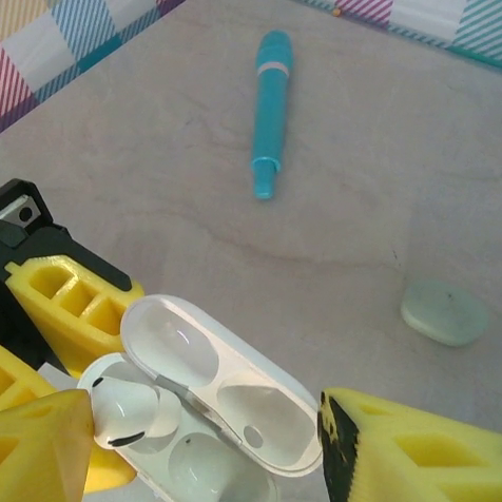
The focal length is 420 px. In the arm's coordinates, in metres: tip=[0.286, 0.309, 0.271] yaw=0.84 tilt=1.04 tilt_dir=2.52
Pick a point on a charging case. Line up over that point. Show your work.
Charging case: at (248, 426)
Going straight down, the gripper lands at: (212, 421)
Offset right in the picture ≈ 0.008 m
Offset up in the picture ≈ -0.002 m
Picture right, in the arm's axes = (cos(yaw), sin(yaw)) = (cos(0.84), sin(0.84)) = (0.667, 0.745)
Picture up, in the arm's axes = (-sin(yaw), cos(yaw)) = (-0.745, 0.667)
Move = offset right × picture right + offset up × picture up = 0.008 × (0.667, 0.745) + (-0.002) × (-0.745, 0.667) = (0.007, 0.005) m
Goal = tip + move = (0.286, 0.309) + (0.007, 0.005) = (0.293, 0.314) m
Distance to move = √(0.007² + 0.005²) = 0.009 m
Lined up already (within 0.02 m)? 0.009 < 0.02, so yes
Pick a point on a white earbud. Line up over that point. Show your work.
White earbud: at (131, 411)
Going straight down, the gripper lands at: (212, 421)
Offset right in the picture ≈ -0.018 m
Offset up in the picture ≈ 0.001 m
Picture right, in the arm's axes = (cos(yaw), sin(yaw)) = (cos(0.84), sin(0.84)) = (0.667, 0.745)
Picture up, in the arm's axes = (-sin(yaw), cos(yaw)) = (-0.745, 0.667)
Move = offset right × picture right + offset up × picture up = -0.018 × (0.667, 0.745) + 0.001 × (-0.745, 0.667) = (-0.013, -0.013) m
Goal = tip + move = (0.286, 0.309) + (-0.013, -0.013) = (0.273, 0.296) m
Distance to move = √((-0.013)² + (-0.013)²) = 0.018 m
Lined up already (within 0.02 m)? 0.018 < 0.02, so yes
